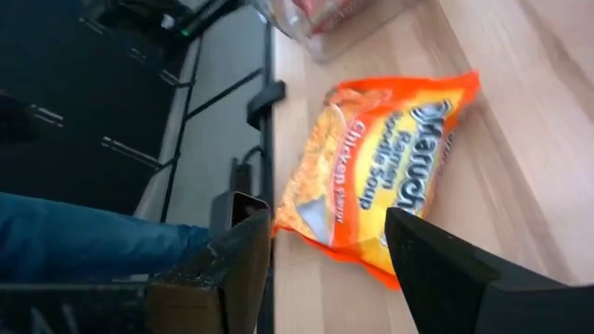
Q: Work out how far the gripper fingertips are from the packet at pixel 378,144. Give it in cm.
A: 10.0 centimeters
